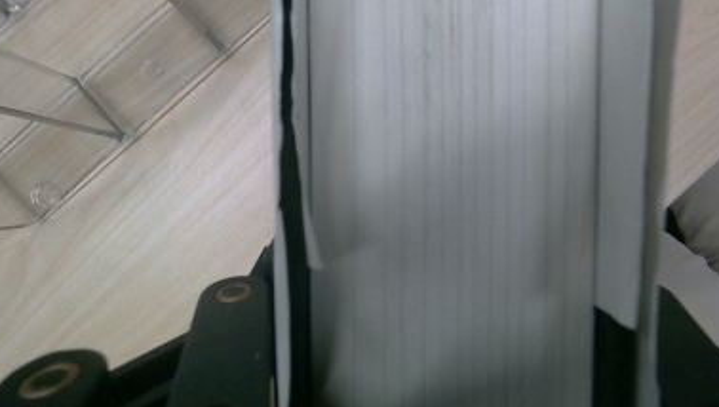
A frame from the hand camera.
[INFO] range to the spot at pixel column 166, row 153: 25.2 cm
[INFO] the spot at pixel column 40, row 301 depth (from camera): 25.5 cm
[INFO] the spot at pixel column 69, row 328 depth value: 25.5 cm
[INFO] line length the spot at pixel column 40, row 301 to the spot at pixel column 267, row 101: 18.2 cm
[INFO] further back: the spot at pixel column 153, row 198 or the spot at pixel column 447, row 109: The spot at pixel column 153, row 198
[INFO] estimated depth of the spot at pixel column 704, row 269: 33.9 cm
